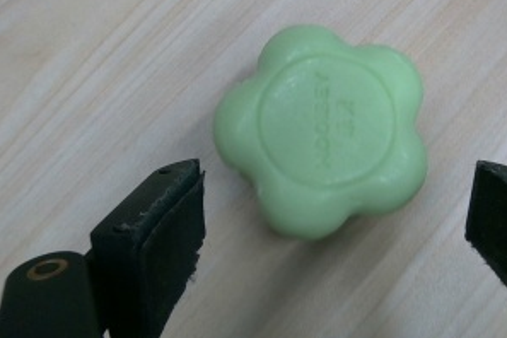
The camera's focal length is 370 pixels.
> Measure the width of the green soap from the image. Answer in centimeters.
About 5.8 cm across.
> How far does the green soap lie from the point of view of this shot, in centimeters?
Somewhere near 10.2 cm.
